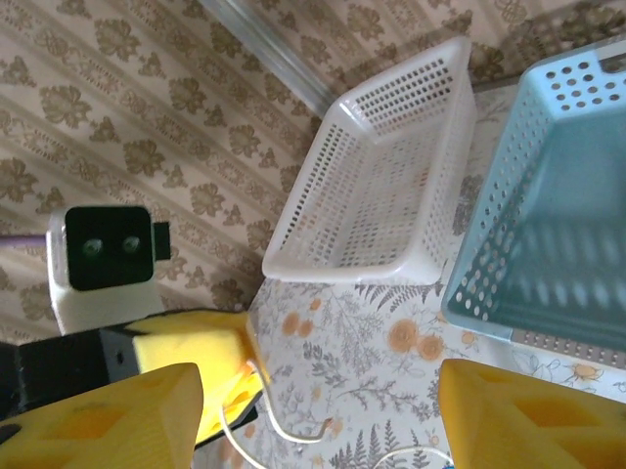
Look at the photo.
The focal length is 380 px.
### Which of the two, the spot at <159, 53> or the spot at <30, 158>, is further from the camera?
spot at <159, 53>

### Range to the spot at <558, 82>? Report lengths in centimeters. Number only.
39.6

### Need the camera-distance difference: the spot at <343, 209> minus the spot at <232, 361>. Report lengths in centimeters. Number only.
50.3

